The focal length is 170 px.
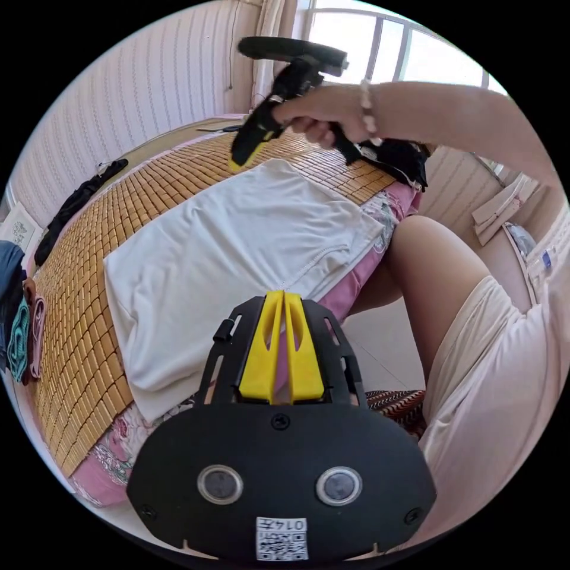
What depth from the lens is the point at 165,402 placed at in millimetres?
157

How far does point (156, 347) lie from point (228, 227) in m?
0.231

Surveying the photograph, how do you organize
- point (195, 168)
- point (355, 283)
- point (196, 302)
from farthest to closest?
point (195, 168) → point (355, 283) → point (196, 302)

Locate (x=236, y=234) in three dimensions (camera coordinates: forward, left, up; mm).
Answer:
(279, 88, 98)

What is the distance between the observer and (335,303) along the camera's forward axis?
0.891 ft

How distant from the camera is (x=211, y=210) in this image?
0.299 metres

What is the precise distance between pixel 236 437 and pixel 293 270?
239mm

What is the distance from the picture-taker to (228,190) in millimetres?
340

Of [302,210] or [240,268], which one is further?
[302,210]

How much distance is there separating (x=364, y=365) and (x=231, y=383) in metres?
0.904

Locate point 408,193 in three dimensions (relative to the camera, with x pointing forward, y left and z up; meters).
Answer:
(0.499, -0.488, 0.388)

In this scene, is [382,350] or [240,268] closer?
[240,268]

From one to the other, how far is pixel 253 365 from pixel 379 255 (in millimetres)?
374

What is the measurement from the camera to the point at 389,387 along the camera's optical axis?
0.722m

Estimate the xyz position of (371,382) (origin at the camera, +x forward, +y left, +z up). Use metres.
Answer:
(0.731, -0.445, -0.479)

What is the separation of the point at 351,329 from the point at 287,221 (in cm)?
74.3

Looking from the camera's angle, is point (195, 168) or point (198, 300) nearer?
point (198, 300)

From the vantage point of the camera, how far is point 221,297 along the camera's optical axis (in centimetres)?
22.8

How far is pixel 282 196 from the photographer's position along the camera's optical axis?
33.5 cm

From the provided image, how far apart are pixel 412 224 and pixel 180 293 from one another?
1.764 ft

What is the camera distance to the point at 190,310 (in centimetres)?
21.4

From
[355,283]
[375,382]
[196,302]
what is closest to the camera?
[196,302]

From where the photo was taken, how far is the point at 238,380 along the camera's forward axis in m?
0.063
